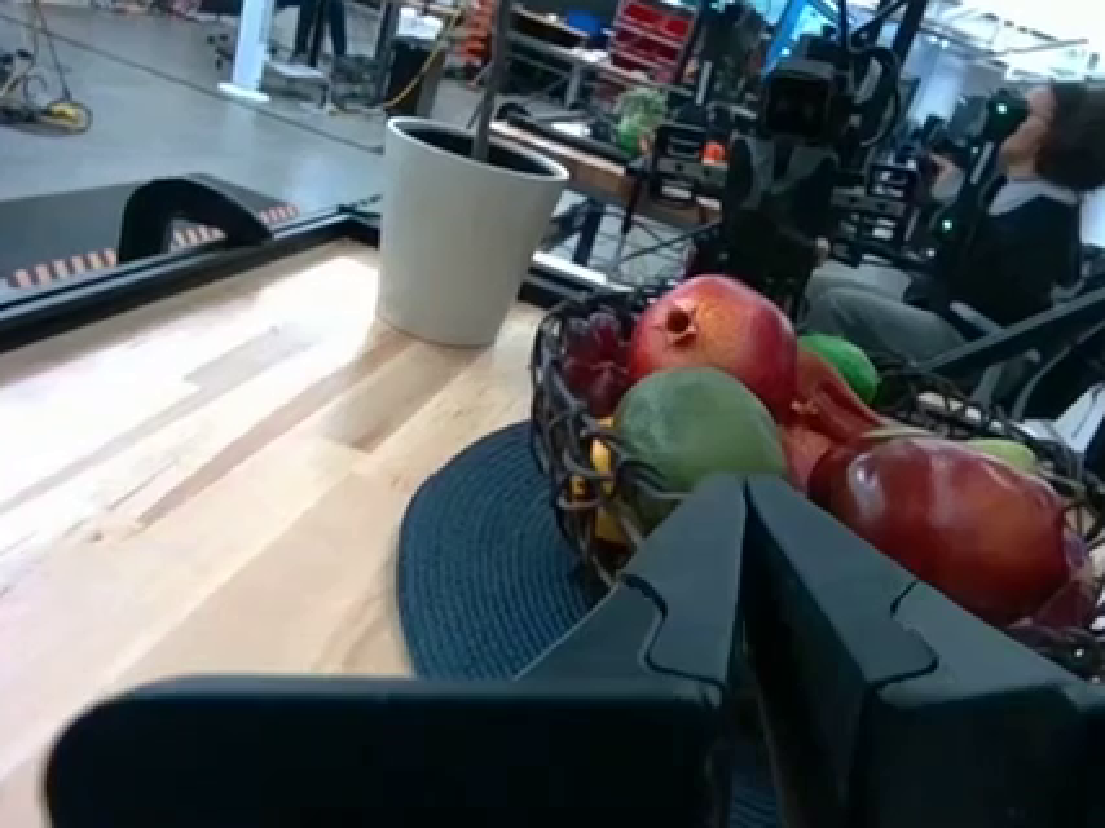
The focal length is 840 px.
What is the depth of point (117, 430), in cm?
40.1
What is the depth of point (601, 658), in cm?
6.0
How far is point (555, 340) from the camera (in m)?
0.421
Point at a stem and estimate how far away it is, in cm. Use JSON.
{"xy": [503, 11], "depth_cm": 57.8}
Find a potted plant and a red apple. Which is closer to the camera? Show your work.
Potted plant: pixel (474, 190), depth ~ 56.8 cm
Red apple: pixel (710, 327), depth ~ 37.9 cm
Compare the depths: 37.9 < 56.8
Closer to the camera: red apple
